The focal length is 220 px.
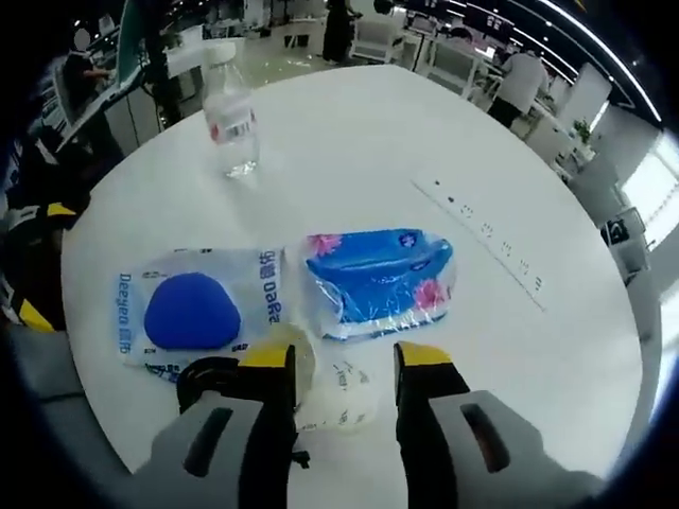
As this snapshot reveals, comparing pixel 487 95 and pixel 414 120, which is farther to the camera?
pixel 487 95

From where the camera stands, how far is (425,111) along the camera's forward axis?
44.1 cm

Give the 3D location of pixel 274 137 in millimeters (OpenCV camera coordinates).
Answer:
(-110, -183, 316)

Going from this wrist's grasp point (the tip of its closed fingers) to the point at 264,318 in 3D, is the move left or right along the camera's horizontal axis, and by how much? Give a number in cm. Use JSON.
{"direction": "left", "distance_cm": 7.8}

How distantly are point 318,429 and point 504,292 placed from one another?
0.265m

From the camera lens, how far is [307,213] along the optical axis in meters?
0.250

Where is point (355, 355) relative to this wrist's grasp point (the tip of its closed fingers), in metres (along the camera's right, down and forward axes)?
(0.000, 0.037, 0.056)

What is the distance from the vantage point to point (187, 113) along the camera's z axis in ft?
4.795

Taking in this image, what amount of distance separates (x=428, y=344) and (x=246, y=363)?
175mm

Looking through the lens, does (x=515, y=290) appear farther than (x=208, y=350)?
Yes

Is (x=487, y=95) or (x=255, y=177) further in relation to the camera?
(x=487, y=95)

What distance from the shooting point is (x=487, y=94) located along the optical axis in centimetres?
155.0

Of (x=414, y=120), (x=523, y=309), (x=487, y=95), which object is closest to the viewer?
(x=523, y=309)

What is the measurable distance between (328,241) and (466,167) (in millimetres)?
308

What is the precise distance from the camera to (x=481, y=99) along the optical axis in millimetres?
1647

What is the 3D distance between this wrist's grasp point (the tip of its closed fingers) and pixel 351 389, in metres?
0.077

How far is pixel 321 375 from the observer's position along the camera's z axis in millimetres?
172

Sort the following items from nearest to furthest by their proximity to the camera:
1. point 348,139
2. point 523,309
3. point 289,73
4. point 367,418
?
point 367,418, point 523,309, point 348,139, point 289,73

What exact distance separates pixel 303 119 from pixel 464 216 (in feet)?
1.030

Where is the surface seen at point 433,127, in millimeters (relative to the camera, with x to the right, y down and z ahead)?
(194, -266, 403)

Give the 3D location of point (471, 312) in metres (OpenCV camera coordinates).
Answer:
(0.144, 0.068, 0.216)

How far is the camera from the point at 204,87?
15.5 cm

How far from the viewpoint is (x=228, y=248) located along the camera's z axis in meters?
0.217

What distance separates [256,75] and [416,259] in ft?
10.926

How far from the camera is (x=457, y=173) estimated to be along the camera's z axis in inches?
13.05

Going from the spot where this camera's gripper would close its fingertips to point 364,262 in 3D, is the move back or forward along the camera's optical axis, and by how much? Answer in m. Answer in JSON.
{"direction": "forward", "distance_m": 0.055}

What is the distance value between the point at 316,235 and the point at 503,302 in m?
0.242
